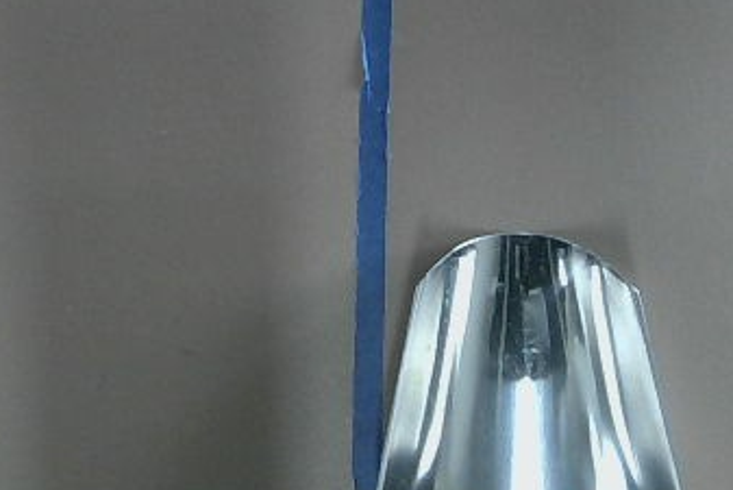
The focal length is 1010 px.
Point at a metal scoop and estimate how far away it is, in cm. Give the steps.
Location: (527, 469)
Endpoints: (383, 444), (668, 444)
Size in pixels = 668 - 383 = 285 px
Actual size ~ 9.0 cm
Depth = focal length * actual size / size in pixels = 1010 * 9.0 / 285 = 31.9 cm
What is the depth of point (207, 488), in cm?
34.8
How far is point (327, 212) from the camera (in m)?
0.34
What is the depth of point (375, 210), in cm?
33.9
